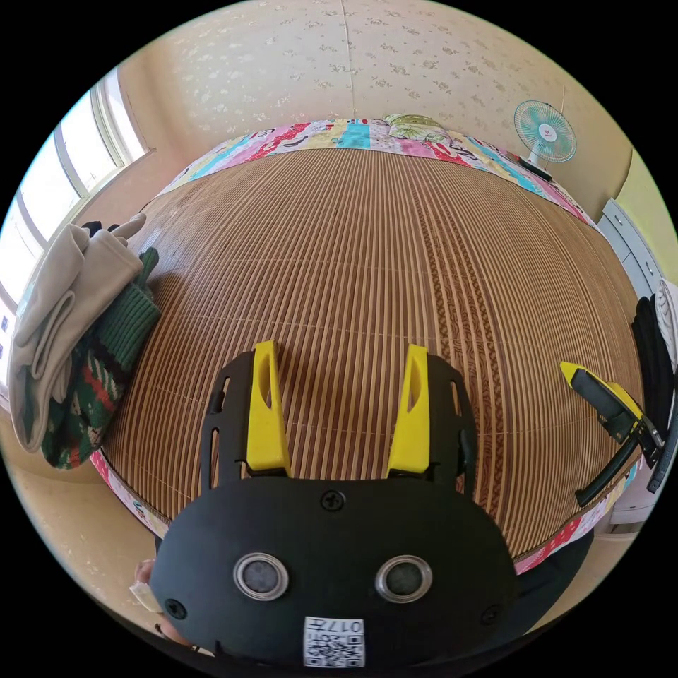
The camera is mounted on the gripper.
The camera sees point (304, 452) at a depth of 0.159 m.
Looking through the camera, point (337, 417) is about 0.170 m away.
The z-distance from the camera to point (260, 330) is 0.209 m.
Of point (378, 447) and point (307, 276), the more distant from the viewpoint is point (307, 276).
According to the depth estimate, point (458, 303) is 0.214 m from the camera.
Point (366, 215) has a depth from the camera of 0.290 m.
